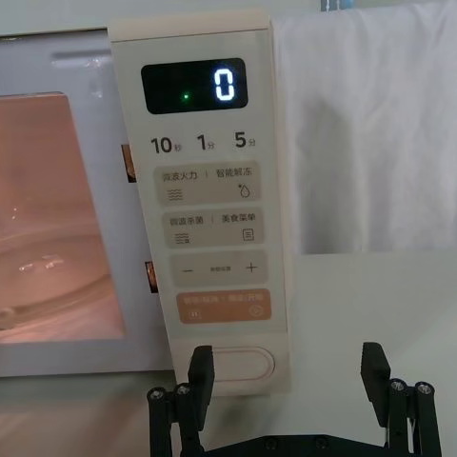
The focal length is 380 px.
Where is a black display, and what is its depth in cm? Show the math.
Location: (201, 85)
Edge pixels: (144, 90), (246, 82)
Apparent size = sqrt((246 - 144)^2 + (90 - 82)^2) = 102 px
True size: about 5.2 cm
Distance from the camera = focal length * true size / apparent size = 380 * 5.2 / 102 = 19.4 cm
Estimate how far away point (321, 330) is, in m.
0.349
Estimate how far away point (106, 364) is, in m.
0.279
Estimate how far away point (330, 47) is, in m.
0.486
